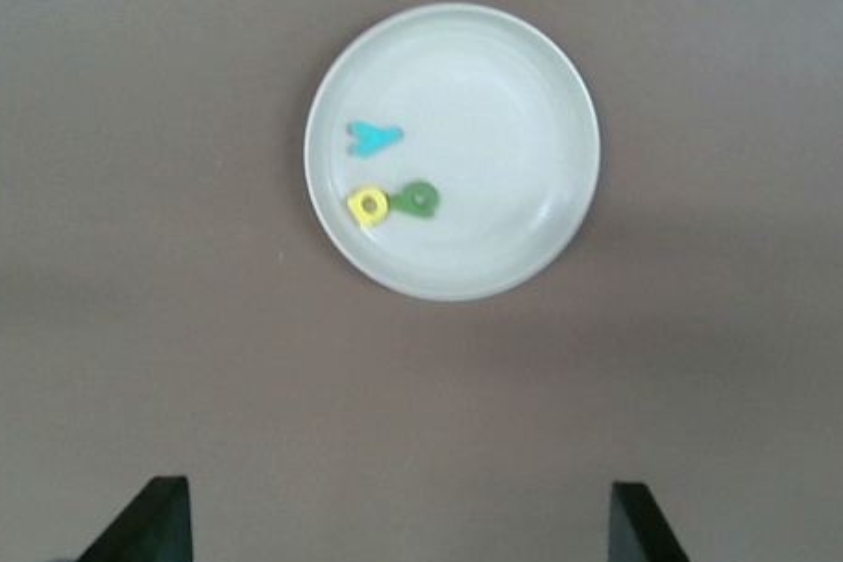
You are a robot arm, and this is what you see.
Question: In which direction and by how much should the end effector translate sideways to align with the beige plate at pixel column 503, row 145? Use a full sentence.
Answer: The left/right displacement of the beige plate at pixel column 503, row 145 relative to the tool tip is 4.9 cm right.

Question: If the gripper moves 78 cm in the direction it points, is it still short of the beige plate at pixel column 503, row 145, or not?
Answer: Nope

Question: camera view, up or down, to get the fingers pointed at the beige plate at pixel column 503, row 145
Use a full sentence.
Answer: Seen from the hand camera, aiming at the beige plate at pixel column 503, row 145 calls for a shift up.

